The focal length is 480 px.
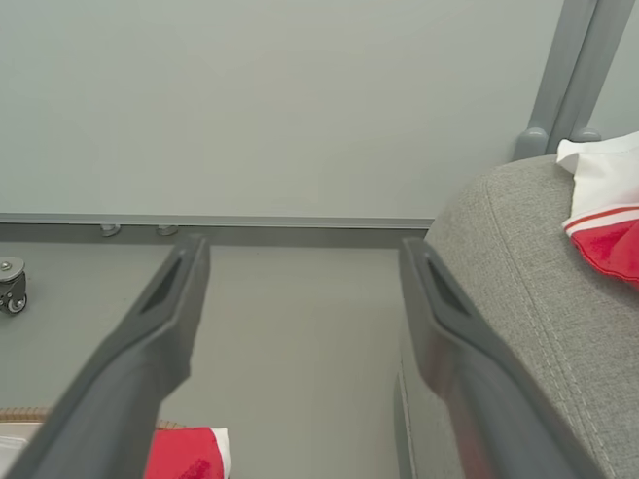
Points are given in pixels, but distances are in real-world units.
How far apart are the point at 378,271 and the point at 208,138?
1.101 ft

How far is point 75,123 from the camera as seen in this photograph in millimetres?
649

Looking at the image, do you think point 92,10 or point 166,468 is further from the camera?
point 92,10

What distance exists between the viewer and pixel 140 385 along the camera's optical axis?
76mm

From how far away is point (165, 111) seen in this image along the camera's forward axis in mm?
639

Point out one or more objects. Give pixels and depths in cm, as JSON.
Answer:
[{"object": "seat", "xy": [636, 406], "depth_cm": 22.6}]

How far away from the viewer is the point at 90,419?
0.219 ft

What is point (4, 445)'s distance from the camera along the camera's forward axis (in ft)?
1.381

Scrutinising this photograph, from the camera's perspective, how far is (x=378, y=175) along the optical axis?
70.3cm

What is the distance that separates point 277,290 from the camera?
2.409 ft

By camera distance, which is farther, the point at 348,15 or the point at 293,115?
the point at 293,115

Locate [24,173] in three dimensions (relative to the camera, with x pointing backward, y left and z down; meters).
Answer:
(-0.700, 0.457, -0.102)

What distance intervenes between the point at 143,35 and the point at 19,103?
0.217 metres

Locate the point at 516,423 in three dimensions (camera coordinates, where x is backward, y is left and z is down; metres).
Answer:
(-0.067, -0.027, 0.025)

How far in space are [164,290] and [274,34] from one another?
1.807 ft

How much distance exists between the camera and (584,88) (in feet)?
2.033

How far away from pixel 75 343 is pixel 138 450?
0.669 metres

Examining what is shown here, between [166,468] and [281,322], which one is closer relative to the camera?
[166,468]
